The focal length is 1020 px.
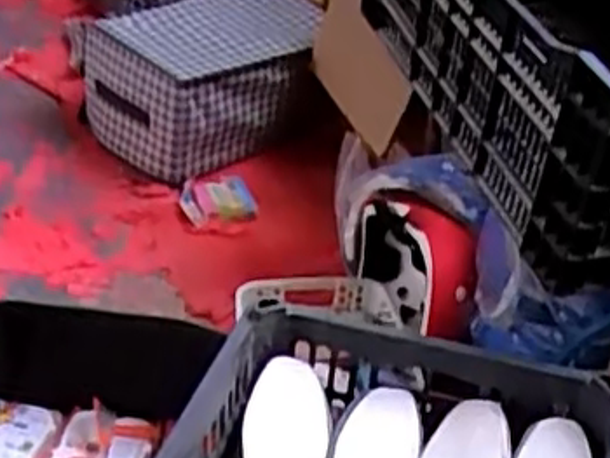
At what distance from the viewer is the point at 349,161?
1.403 m

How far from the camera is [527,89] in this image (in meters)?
1.010

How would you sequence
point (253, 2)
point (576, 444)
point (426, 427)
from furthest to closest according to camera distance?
1. point (253, 2)
2. point (426, 427)
3. point (576, 444)

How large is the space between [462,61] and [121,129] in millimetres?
911

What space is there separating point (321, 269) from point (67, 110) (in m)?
0.837

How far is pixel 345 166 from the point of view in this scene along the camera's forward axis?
1407 millimetres

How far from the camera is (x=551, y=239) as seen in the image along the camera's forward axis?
942mm

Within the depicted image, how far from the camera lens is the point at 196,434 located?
2.721 ft

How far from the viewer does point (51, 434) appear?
43.56 inches

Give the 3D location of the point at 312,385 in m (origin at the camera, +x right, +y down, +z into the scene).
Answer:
(0.008, 0.146, 0.955)

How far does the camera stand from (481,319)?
1.127 m

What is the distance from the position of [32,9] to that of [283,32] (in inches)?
35.23

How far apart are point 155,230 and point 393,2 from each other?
22.08 inches

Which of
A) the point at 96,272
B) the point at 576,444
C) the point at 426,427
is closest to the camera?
the point at 576,444

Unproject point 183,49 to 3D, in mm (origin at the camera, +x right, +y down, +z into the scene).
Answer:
(-232, -347, 1995)

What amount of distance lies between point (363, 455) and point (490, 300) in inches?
12.35

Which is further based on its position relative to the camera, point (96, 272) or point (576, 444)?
point (96, 272)

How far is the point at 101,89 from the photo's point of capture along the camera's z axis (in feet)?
5.967

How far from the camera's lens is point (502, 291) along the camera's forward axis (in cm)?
108.9

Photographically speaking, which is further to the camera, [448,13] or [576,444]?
[448,13]

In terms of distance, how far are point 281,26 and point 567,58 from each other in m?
1.074

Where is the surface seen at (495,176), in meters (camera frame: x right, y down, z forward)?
(0.209, -0.057, 1.105)

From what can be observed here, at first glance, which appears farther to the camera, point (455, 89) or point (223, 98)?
point (223, 98)
